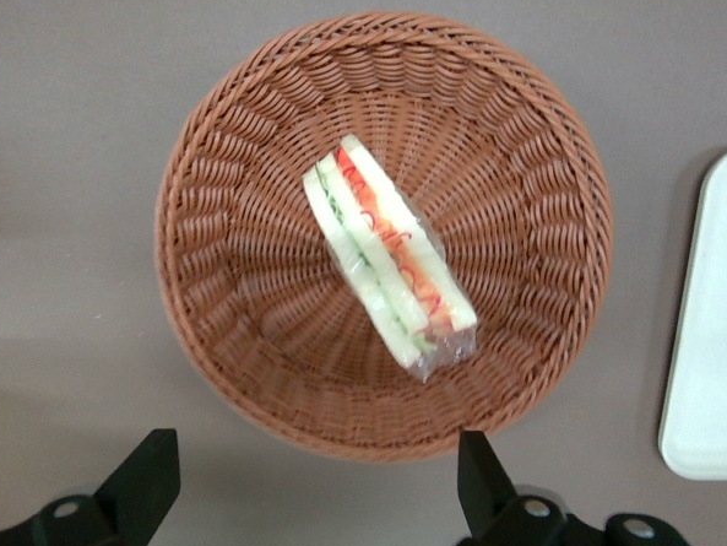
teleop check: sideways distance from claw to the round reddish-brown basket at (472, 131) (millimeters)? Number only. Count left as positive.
-91
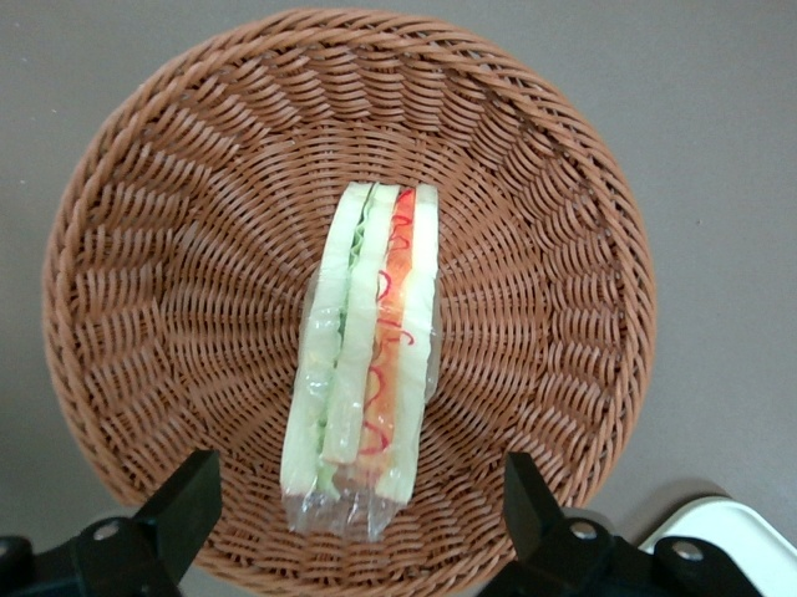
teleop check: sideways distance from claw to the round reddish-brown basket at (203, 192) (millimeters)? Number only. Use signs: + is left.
95
